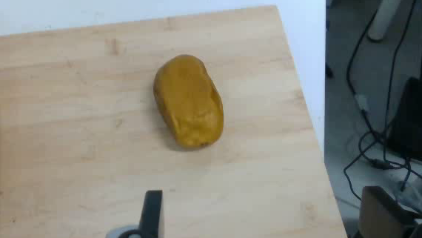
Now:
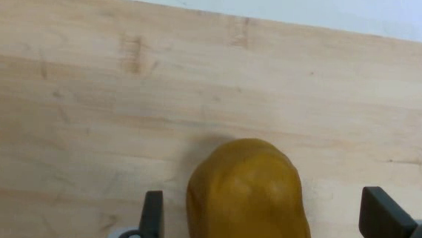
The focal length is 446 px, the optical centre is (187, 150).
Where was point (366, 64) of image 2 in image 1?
[234, 23]
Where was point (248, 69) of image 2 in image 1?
[173, 39]
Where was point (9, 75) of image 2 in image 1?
[54, 69]
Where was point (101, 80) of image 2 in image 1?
[100, 61]
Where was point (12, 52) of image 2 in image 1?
[53, 59]
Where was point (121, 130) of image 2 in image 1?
[115, 80]
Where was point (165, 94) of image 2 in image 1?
[134, 60]
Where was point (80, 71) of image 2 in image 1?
[88, 60]
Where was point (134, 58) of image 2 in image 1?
[114, 48]
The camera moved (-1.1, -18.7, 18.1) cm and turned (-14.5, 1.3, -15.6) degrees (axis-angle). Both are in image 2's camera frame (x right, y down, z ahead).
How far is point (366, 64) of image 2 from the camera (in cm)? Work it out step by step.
In image 1: (234, 23)
Lens distortion: small
With the camera's turn undone = (234, 23) rotated by (14.5, -1.3, 15.6) degrees = (281, -91)
Disparity in y = -91 - 64 = -155 px
Pixels from centre = -91 - 150 = -241 px
Depth = (focal length * move down - pixels from centre * move ahead) / disparity = (446 * (-18.7) - (-241) * 18.1) / (-155) = (-8340.2 - (-4362.1)) / (-155) = -3978.1 / (-155) = 25.7 cm
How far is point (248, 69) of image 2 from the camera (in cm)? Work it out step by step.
In image 1: (173, 39)
Lens distortion: small
With the camera's turn undone = (173, 39) rotated by (14.5, -1.3, 15.6) degrees = (211, -92)
Disparity in y = -92 - 69 = -161 px
Pixels from centre = -92 - 150 = -242 px
Depth = (focal length * move down - pixels from centre * move ahead) / disparity = (446 * (-18.7) - (-242) * 18.1) / (-161) = (-8340.2 - (-4380.2)) / (-161) = -3960 / (-161) = 24.6 cm
